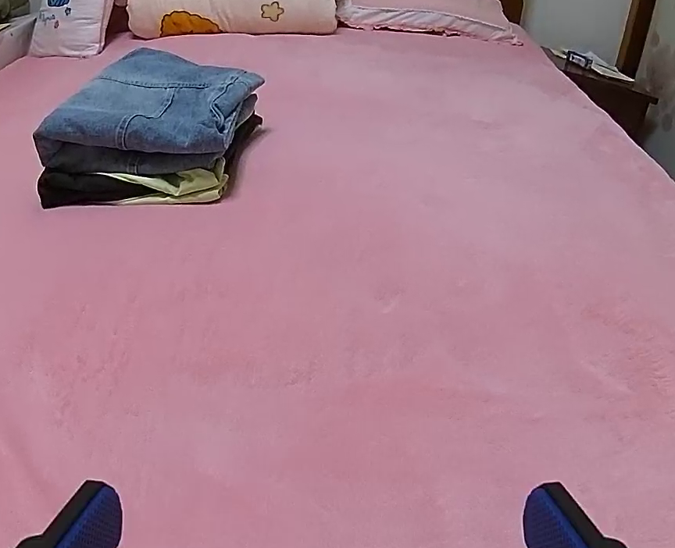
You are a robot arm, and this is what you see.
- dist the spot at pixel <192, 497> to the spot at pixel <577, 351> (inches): 14.1
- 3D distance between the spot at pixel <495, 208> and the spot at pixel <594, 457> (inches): 14.4
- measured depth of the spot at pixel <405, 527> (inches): 10.8
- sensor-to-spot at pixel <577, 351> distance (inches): 16.1
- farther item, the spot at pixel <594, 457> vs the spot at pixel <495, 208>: spot at pixel <495, 208>
